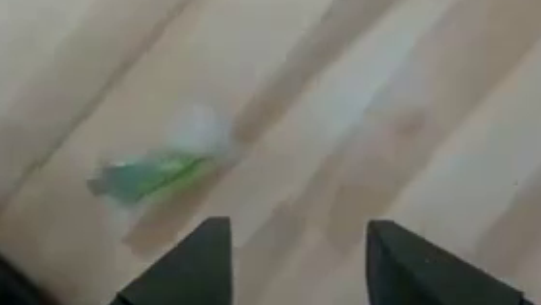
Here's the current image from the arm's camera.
From the lens, the surface at <451, 201> is about 312 mm away.
The surface at <427, 70> is at a depth of 308 mm.
The surface at <451, 201> lies at a distance from the surface at <56, 259> of about 196 mm.
The direct distance between the surface at <480, 147> and the surface at <312, 288> works out to 108 mm.
The depth of the surface at <56, 259> is 305 mm.
The image puts the surface at <312, 288> at a depth of 312 mm.
The range from the camera to the surface at <480, 147> is 311 mm.
In camera coordinates, the surface at <325, 37> has a depth of 305 mm.
